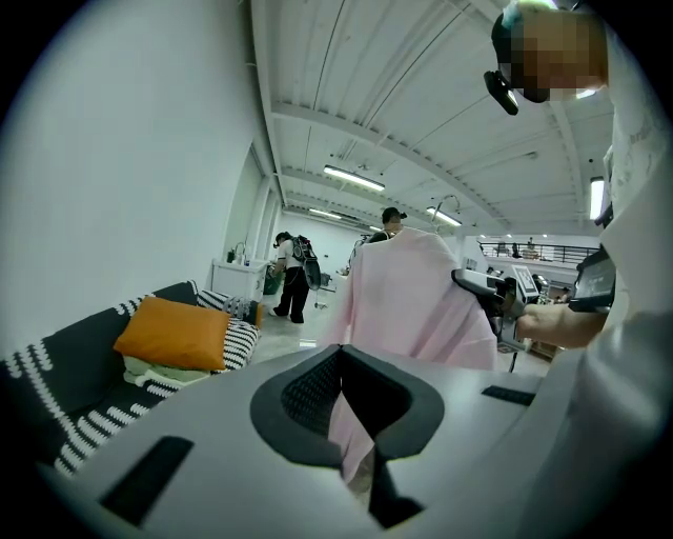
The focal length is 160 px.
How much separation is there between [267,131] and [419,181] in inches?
104.86

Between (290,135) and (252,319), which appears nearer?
(252,319)

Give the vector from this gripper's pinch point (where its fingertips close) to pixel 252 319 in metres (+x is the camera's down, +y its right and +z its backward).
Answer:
(0.350, -0.689, -1.051)

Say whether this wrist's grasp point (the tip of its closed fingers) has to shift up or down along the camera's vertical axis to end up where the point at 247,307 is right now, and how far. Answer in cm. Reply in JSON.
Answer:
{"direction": "down", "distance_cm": 25.2}

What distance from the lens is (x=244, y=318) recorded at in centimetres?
114.0

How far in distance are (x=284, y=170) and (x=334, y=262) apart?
2.422m

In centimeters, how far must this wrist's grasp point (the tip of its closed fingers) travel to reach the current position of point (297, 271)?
201.5

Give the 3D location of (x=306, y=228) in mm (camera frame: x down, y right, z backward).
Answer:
(-999, -760, -3793)

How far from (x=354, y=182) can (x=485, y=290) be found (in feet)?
11.362

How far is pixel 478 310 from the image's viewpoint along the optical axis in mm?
211

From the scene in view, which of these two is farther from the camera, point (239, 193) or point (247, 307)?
point (239, 193)

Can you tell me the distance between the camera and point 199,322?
587mm

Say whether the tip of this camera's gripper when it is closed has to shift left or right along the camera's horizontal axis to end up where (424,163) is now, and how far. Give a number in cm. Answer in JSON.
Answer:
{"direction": "right", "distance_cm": 125.0}

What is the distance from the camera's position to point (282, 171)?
2892 millimetres

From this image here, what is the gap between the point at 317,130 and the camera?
1.763m

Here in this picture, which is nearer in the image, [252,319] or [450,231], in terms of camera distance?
[252,319]

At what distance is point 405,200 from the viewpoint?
3.460 meters

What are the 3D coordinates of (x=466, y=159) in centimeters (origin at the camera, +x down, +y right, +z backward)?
(-152.6, 178.3, -156.5)

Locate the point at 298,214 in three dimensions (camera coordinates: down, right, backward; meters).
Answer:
(-1.362, -0.966, -3.721)

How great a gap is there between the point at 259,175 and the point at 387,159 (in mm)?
2284

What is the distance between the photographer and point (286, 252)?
2049 millimetres

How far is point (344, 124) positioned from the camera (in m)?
1.547

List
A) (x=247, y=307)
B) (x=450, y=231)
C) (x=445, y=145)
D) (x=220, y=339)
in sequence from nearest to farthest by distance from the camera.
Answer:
(x=220, y=339), (x=247, y=307), (x=445, y=145), (x=450, y=231)

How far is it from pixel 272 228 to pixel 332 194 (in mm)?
1648

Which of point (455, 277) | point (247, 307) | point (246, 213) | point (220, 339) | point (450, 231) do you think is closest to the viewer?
point (455, 277)

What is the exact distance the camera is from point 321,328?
7.041 ft

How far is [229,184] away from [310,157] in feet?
5.557
